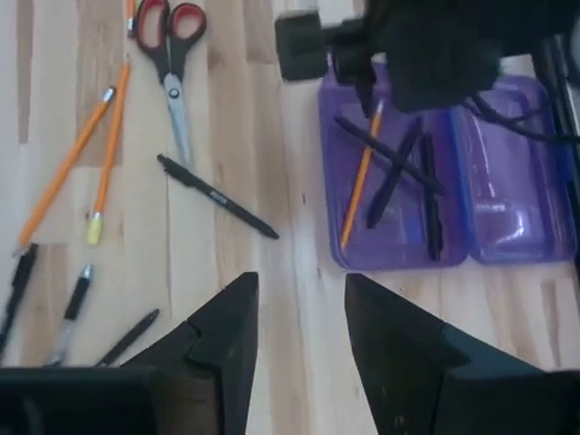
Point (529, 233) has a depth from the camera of 0.453 m.
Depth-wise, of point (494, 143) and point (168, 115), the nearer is point (168, 115).
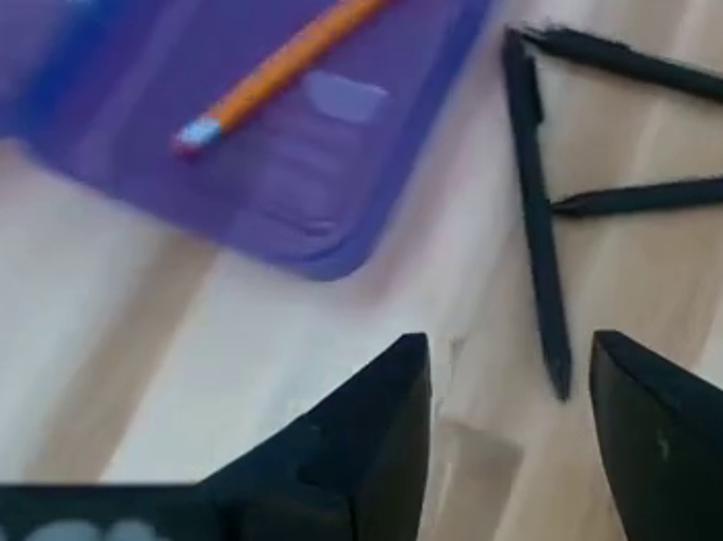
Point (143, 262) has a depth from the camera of 0.267 m.
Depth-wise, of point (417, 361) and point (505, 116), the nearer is point (417, 361).
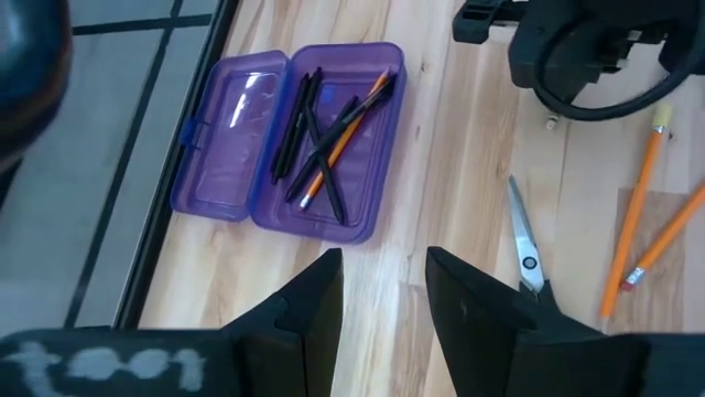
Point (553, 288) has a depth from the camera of 0.298 m.
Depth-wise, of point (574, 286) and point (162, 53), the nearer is point (574, 286).
